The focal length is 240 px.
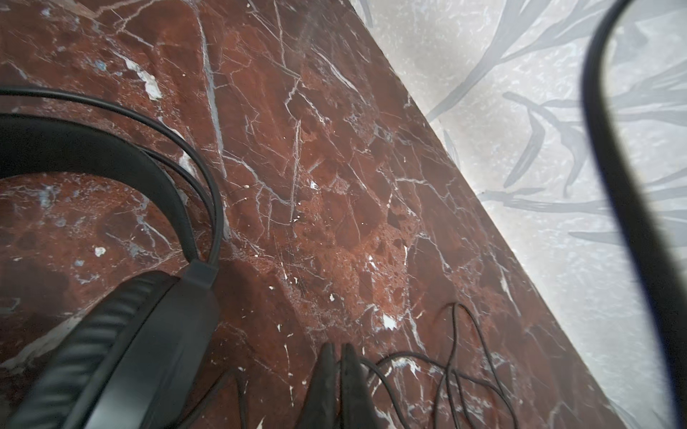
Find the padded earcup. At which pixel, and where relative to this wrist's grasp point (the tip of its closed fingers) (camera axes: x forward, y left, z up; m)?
[122, 345], offset (-0.004, 0.079, 0.005)

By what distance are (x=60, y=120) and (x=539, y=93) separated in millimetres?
616

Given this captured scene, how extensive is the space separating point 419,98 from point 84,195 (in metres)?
0.590

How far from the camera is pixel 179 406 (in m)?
0.095

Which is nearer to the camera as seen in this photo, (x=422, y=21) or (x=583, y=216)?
(x=583, y=216)

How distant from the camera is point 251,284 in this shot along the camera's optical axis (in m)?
0.216

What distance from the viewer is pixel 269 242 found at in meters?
0.239

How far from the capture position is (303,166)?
297mm

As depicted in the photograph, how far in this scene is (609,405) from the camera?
0.481 m

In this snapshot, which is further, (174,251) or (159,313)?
(174,251)

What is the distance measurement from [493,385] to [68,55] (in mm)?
572

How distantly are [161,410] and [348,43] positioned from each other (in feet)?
1.808

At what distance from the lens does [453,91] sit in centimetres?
51.1

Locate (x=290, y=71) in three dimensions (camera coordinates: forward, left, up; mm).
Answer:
(351, 64, 197)

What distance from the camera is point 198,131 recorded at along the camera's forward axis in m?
0.243

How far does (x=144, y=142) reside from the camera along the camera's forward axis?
0.213 m

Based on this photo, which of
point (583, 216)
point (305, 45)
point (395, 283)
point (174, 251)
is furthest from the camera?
point (583, 216)

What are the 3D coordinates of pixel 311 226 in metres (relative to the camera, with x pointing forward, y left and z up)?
(0.271, 0.026, -0.011)
